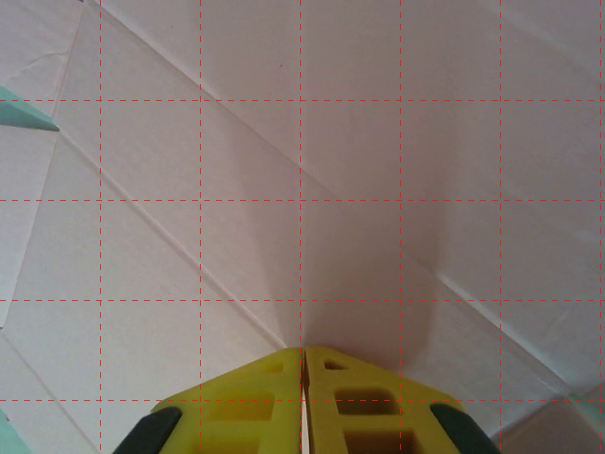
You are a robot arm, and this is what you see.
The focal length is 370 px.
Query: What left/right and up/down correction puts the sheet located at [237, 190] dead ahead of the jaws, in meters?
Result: left by 0.017 m, up by 0.039 m
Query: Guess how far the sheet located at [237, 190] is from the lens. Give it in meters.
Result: 0.095 m
